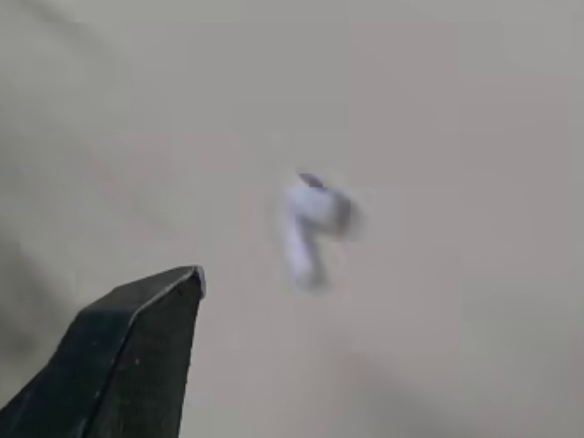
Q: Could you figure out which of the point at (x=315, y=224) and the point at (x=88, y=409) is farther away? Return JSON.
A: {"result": "point at (x=315, y=224)"}
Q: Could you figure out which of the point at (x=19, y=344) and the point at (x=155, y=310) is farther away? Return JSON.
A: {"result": "point at (x=19, y=344)"}
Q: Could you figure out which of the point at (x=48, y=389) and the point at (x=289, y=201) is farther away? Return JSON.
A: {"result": "point at (x=289, y=201)"}
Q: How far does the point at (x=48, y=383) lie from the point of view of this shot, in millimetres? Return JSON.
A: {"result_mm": 68}
